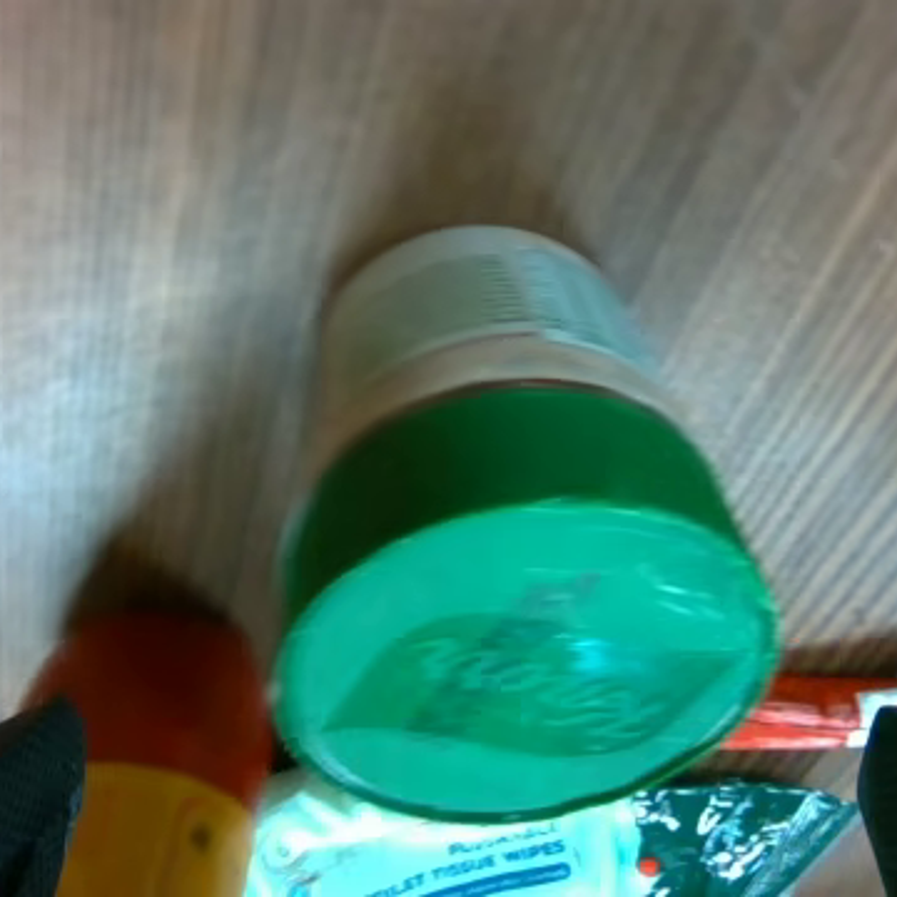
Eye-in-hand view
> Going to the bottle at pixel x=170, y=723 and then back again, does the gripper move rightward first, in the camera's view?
no
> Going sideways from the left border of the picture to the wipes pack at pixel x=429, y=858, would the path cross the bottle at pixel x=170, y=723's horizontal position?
yes
